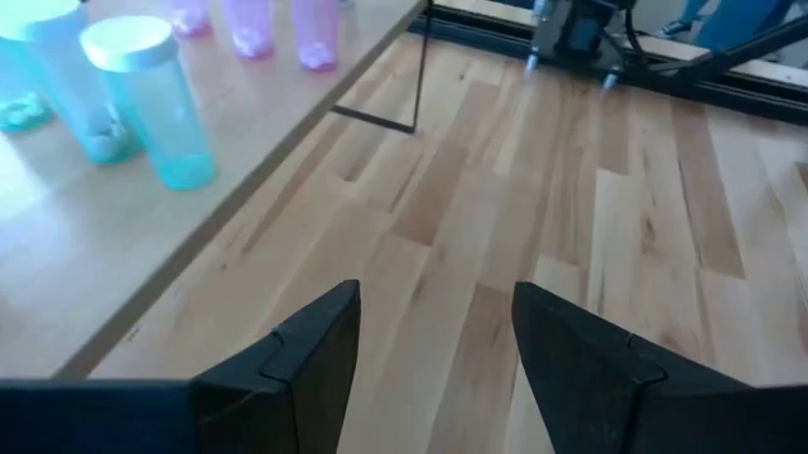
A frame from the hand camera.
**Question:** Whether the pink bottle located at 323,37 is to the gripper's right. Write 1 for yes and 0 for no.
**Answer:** 0

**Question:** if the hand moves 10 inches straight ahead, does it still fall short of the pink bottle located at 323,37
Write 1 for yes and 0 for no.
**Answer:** 0

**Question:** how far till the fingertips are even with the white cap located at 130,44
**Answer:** Around 4.3 centimeters

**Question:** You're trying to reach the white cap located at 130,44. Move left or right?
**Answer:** Left

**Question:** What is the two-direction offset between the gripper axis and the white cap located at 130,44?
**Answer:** 9.7 centimeters left and 6.7 centimeters up

